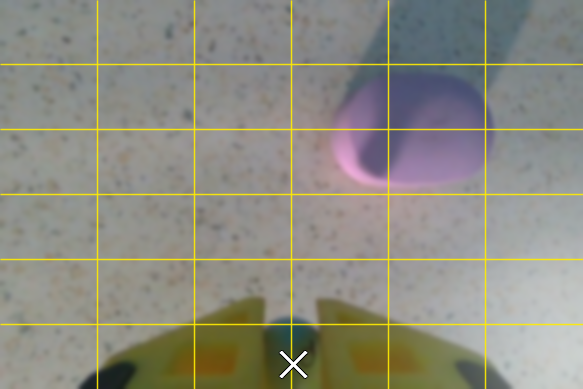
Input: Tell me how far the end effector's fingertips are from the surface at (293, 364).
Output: about 0.010 m
